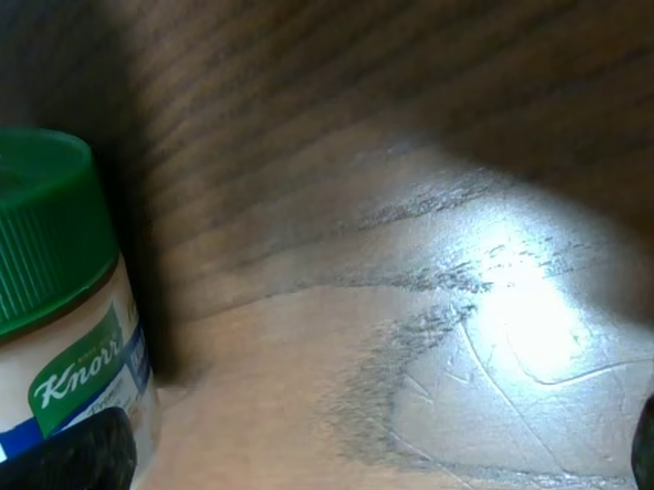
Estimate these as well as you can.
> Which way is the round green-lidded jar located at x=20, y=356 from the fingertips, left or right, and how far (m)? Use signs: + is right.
-0.062
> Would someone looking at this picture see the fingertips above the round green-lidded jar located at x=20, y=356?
no
